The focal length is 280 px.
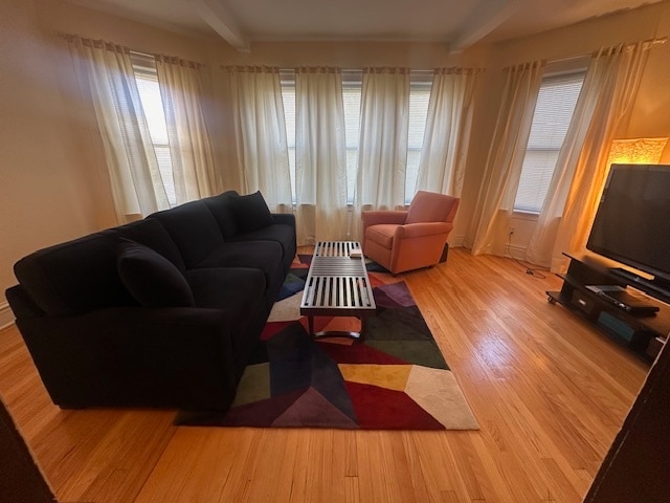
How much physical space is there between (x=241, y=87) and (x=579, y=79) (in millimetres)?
3843

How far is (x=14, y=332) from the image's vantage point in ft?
6.82

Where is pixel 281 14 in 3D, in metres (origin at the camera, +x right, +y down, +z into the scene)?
(-0.55, -2.41, 2.79)

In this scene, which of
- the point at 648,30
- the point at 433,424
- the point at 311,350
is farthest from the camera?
the point at 648,30

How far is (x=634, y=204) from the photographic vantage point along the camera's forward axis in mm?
2057

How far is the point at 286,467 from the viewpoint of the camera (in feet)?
3.95

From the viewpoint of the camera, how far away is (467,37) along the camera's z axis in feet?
9.69

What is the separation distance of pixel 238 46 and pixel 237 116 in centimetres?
75

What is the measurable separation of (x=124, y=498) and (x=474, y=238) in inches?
163

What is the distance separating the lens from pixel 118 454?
125 cm

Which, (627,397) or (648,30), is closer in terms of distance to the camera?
(627,397)

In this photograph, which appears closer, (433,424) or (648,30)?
(433,424)

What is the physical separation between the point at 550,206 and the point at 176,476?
402 cm

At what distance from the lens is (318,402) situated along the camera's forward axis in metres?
1.50

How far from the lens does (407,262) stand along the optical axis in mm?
3053

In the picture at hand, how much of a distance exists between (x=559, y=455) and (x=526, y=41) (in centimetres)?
401

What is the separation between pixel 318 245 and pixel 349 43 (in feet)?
8.39

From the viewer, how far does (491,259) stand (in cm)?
363

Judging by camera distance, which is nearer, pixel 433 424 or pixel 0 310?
pixel 433 424

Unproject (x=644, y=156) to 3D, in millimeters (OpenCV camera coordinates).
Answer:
(2601, -797, 2312)

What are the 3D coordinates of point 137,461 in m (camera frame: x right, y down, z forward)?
(-0.88, 0.93, 1.22)

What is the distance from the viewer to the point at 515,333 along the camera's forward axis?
7.00 ft

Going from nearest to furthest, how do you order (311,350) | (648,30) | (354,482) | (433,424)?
(354,482)
(433,424)
(311,350)
(648,30)
